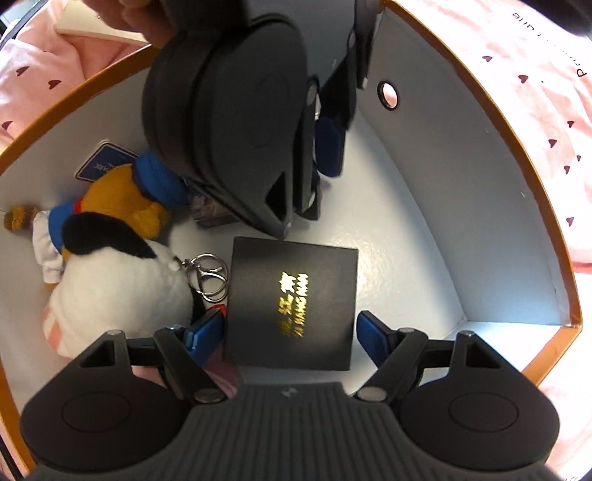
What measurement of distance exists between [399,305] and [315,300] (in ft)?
0.295

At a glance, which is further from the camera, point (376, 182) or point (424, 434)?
point (376, 182)

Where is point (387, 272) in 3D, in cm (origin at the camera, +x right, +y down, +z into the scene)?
(7.0, 1.7, 19.1)

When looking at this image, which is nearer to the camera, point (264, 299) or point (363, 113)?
point (264, 299)

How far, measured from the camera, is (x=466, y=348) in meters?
0.070

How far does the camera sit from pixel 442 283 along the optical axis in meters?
0.186

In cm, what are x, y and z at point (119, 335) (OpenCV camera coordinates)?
(-5.9, 3.0, 8.0)

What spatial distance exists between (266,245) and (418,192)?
12.6 cm

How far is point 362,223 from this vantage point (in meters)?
0.197

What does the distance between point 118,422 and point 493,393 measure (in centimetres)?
8.5

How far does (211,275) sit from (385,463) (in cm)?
16.7

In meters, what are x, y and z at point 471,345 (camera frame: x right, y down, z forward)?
(0.059, 0.032, 0.073)

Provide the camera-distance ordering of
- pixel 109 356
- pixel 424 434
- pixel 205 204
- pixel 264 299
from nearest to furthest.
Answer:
1. pixel 424 434
2. pixel 109 356
3. pixel 264 299
4. pixel 205 204

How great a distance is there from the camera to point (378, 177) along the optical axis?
199mm

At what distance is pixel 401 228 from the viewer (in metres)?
0.193

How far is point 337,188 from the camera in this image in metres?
0.201

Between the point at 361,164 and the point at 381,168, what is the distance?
0.016 meters

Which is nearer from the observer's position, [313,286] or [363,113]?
[313,286]

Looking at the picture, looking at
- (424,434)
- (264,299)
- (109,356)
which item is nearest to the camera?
(424,434)

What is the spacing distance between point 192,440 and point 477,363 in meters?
0.082

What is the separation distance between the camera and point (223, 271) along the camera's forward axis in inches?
7.42

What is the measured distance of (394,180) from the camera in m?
0.197

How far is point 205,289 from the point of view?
0.186 metres
